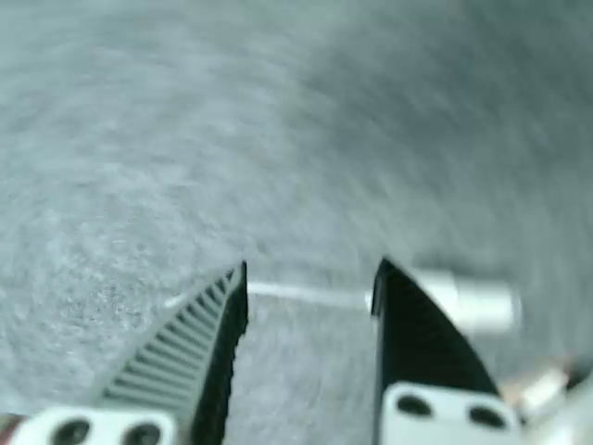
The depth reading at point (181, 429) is 0.073 m.
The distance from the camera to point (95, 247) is 0.187 m.
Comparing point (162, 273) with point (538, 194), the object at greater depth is point (162, 273).
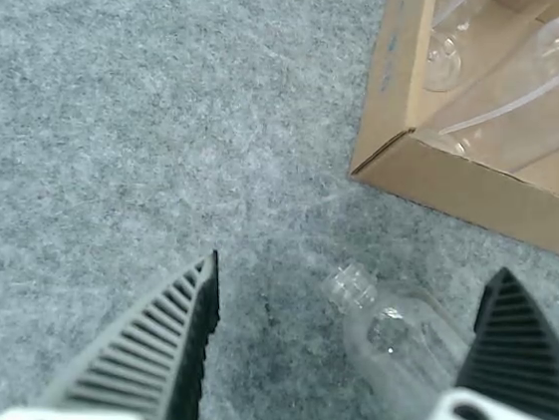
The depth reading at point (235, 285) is 0.176 m.
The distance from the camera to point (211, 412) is 0.163 m.
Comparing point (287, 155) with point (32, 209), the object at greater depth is point (287, 155).
